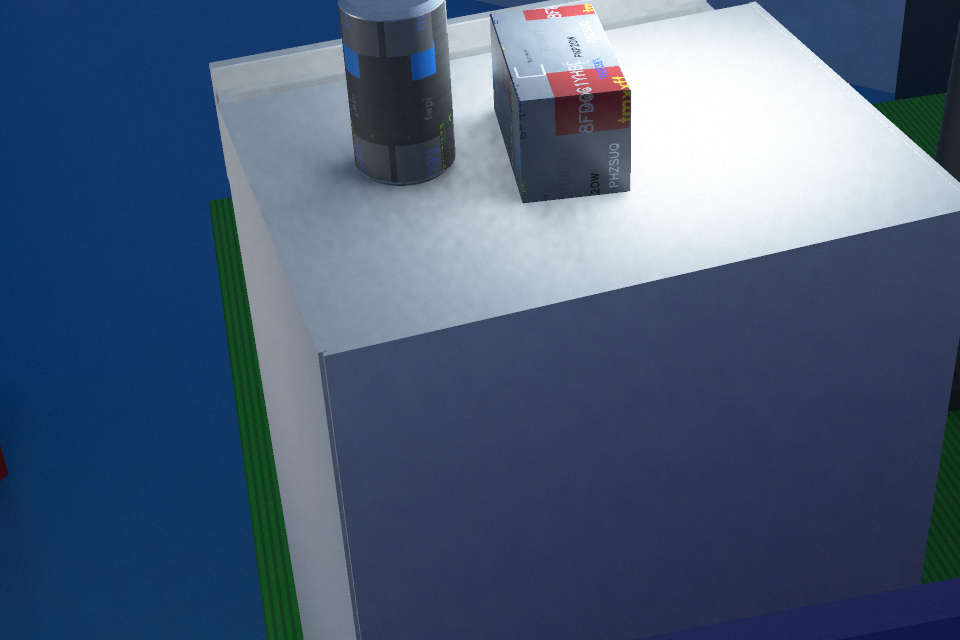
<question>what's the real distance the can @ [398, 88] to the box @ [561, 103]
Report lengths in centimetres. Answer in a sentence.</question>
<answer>The distance from the can @ [398, 88] to the box @ [561, 103] is 10.1 centimetres.</answer>
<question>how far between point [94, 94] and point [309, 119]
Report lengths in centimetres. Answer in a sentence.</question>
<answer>Point [94, 94] and point [309, 119] are 280.5 centimetres apart.</answer>
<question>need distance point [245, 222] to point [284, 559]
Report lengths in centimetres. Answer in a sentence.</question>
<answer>A string stretched from point [245, 222] to point [284, 559] would measure 51.8 centimetres.</answer>
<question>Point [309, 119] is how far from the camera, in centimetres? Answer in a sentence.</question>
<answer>From the lens, point [309, 119] is about 110.9 centimetres away.</answer>
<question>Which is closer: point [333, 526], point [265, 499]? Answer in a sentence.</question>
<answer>Out of point [333, 526] and point [265, 499], closest to the camera is point [333, 526].</answer>
